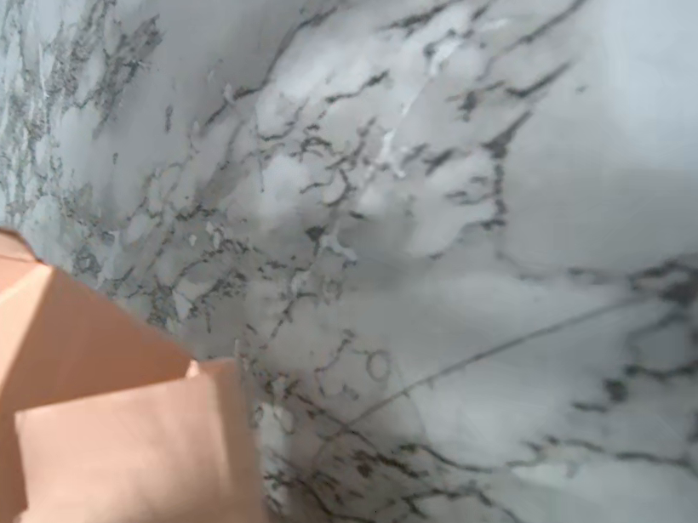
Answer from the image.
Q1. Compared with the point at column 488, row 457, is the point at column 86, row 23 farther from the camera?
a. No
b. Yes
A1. b

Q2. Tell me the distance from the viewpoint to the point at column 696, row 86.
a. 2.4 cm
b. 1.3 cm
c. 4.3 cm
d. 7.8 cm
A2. d

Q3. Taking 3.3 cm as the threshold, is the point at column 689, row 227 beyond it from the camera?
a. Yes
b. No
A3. a

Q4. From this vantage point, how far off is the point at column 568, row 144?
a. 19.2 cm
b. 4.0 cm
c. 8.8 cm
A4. c

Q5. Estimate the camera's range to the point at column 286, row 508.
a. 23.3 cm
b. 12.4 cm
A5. b

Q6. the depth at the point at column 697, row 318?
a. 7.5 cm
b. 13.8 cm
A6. a

